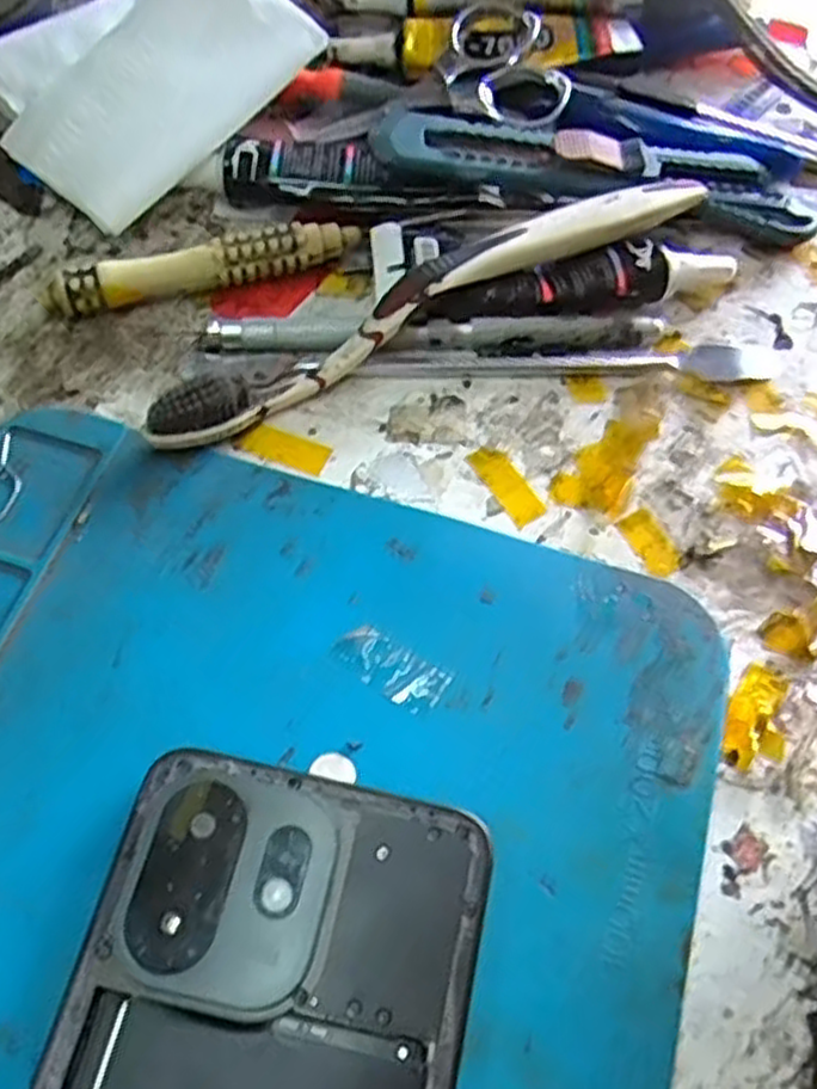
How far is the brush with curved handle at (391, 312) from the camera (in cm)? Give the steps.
Opposite edges: (149, 444), (679, 181)
Physical span across the view ≈ 16.7 cm
Span in pixels = √((679 − 149)² + (444 − 181)²) = 592 px
Focal length ≈ 870 px
Depth = focal length × physical span ÷ span in pixels = 870 × 16.7 ÷ 592 = 24.5 cm
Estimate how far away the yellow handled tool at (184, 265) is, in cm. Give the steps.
Opposite edges: (41, 301), (360, 232)
Physical span across the view ≈ 9.6 cm
Span in pixels = √((360 − 41)² + (301 − 232)²) = 326 px
Depth = focal length × physical span ÷ span in pixels = 870 × 9.6 ÷ 326 = 25.6 cm
